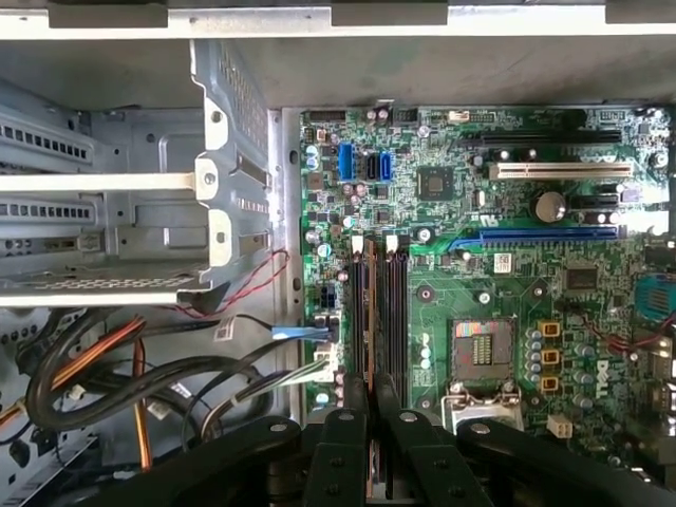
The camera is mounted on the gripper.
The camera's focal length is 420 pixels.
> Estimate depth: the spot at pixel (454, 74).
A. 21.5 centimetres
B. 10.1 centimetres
A
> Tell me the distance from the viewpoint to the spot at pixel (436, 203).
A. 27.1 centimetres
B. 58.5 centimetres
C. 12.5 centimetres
A
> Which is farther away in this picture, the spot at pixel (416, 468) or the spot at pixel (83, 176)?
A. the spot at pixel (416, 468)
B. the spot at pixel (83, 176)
B
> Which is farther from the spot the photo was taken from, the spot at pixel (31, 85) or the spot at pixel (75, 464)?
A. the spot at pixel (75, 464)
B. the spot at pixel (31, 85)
A
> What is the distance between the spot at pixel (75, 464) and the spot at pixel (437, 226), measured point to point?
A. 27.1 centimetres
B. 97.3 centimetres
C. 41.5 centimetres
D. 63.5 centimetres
A
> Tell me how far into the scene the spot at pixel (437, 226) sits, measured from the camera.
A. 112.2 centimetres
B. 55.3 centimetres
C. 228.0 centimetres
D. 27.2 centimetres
D
